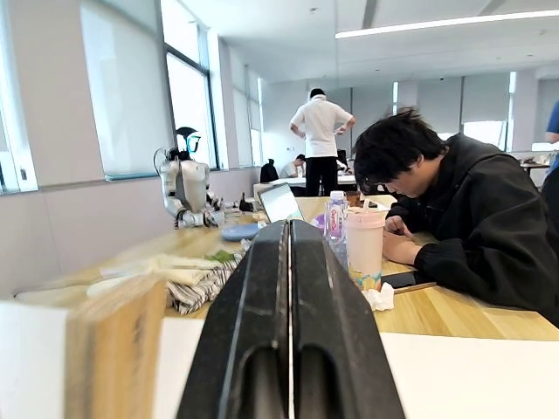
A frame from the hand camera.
Prompt: I want to know how far pixel <439, 336> is from the camera.
Options: 25 cm | 44 cm | 14 cm
Response: 44 cm

Prompt: Quick one: depth of pixel <534, 227>?
Options: 102 cm | 51 cm
Response: 51 cm

Prompt: For the log: distance between pixel <412, 147> and pixel <421, 274>?
Options: 17 cm | 33 cm
Response: 33 cm

Prompt: I'm trying to figure out if pixel <276, 242> or pixel <446, 145> is closer to the camera. Which?
Options: pixel <446, 145> | pixel <276, 242>
Response: pixel <276, 242>

Prompt: Of pixel <421, 274> and pixel <520, 324>, which has the smaller depth?
Options: pixel <520, 324> | pixel <421, 274>
Response: pixel <520, 324>

Prompt: In the actual world, pixel <446, 145> is how far from pixel <439, 336>?
Options: 25 cm | 54 cm | 6 cm | 12 cm
Response: 54 cm

Prompt: Depth estimate for pixel <412, 147>, please.
Options: 27 cm | 71 cm | 44 cm
Response: 71 cm

